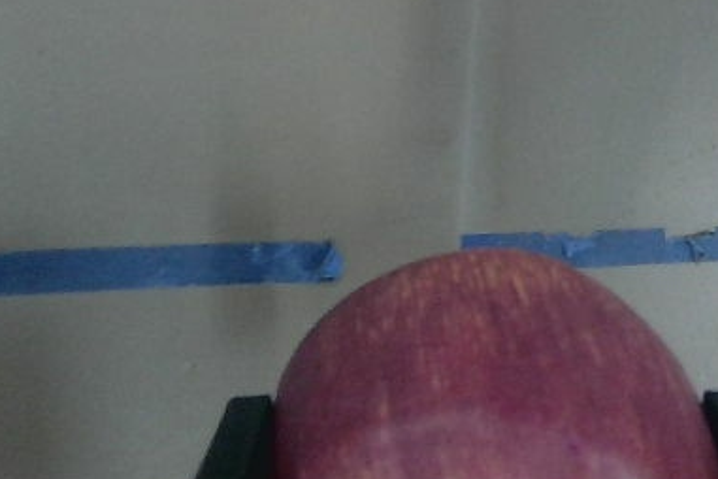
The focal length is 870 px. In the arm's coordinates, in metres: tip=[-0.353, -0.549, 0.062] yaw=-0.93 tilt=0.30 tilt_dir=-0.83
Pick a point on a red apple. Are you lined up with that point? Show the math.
Red apple: at (479, 412)
Spot straight below the gripper: (483, 428)
Offset right in the picture: about -0.010 m
Offset up in the picture: about 0.016 m
Picture right, in the arm's axes = (cos(yaw), sin(yaw)) = (cos(-0.93), sin(-0.93)) = (0.598, -0.802)
Picture up, in the arm's axes = (-sin(yaw), cos(yaw)) = (0.802, 0.598)
Move = offset right * picture right + offset up * picture up = -0.010 * (0.598, -0.802) + 0.016 * (0.802, 0.598) = (0.007, 0.018) m
Target = tip + move = (-0.353, -0.549) + (0.007, 0.018) = (-0.346, -0.531) m
Length of the move = sqrt(0.007^2 + 0.018^2) = 0.019 m
Lined up (within 0.02 m)? 0.019 < 0.02, so yes
